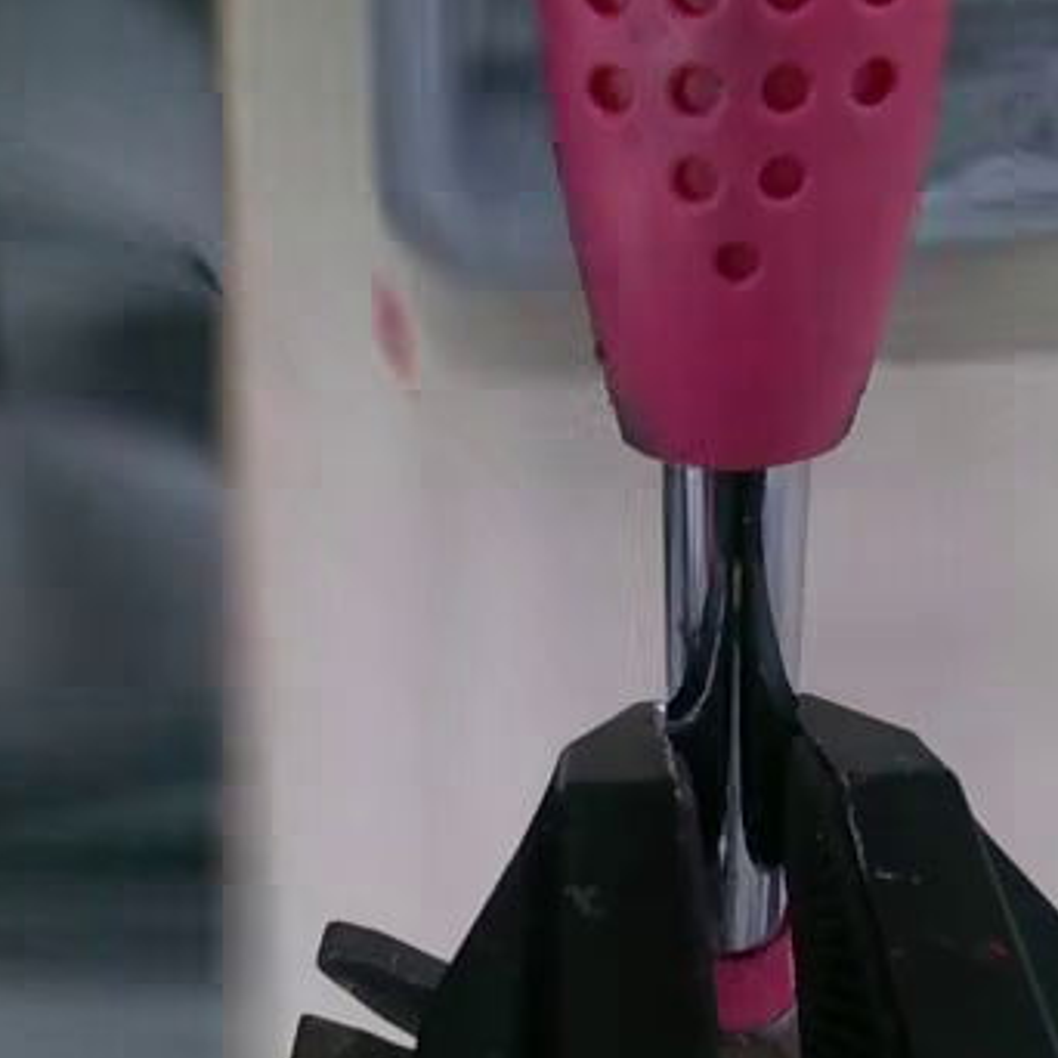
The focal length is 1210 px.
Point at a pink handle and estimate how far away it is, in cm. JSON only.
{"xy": [747, 47], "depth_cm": 6.7}
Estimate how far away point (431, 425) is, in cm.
20.1
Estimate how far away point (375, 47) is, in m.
0.184
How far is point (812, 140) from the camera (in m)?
0.069
